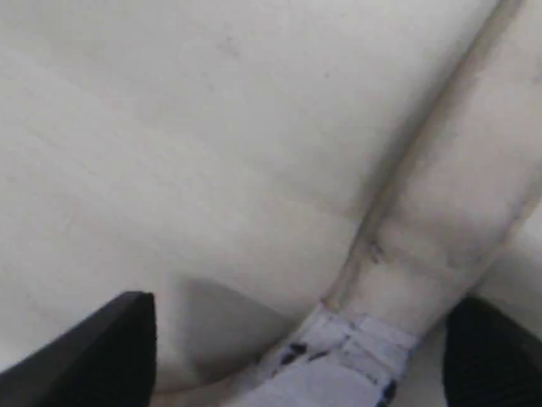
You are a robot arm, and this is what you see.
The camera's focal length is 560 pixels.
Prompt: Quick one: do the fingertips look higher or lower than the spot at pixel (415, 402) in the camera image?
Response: The fingertips are higher in the camera image.

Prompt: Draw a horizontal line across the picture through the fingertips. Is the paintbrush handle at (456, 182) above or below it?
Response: In the picture, the paintbrush handle at (456, 182) is above the fingertips.

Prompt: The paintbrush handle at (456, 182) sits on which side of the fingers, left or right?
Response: Right, as far as I can tell.

